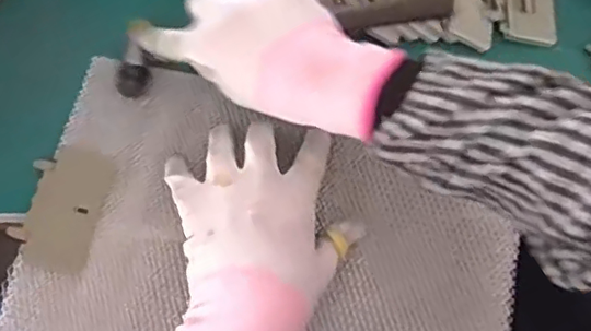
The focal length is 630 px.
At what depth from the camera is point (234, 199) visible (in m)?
0.407

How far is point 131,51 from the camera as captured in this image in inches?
18.50

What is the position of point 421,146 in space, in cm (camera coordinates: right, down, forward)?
(7.0, -1.1, 36.3)

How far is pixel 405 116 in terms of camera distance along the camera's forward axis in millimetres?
361

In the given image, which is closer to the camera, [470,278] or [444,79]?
[444,79]

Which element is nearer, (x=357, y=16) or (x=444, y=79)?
(x=444, y=79)

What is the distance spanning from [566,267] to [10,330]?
34.7 centimetres

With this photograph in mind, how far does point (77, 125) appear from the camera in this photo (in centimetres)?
46.5

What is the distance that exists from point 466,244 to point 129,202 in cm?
24.0

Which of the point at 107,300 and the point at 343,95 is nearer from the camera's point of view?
the point at 343,95

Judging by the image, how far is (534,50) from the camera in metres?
0.524

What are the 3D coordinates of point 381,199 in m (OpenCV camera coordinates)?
(0.061, 0.024, 0.473)

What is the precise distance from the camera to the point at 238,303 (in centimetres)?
37.3

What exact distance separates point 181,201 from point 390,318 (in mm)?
163

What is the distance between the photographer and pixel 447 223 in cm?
46.7

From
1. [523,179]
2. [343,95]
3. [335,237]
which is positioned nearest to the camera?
[523,179]

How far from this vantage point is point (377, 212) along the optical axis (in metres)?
0.470

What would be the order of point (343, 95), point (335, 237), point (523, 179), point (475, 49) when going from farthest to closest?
point (475, 49) → point (335, 237) → point (343, 95) → point (523, 179)

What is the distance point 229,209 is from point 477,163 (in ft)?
0.495

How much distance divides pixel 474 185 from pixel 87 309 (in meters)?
0.268

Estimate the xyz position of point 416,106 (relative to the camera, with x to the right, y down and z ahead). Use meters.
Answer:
(0.067, -0.034, 0.361)

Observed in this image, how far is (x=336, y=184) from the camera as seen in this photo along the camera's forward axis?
1.550ft

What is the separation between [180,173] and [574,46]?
0.334 meters
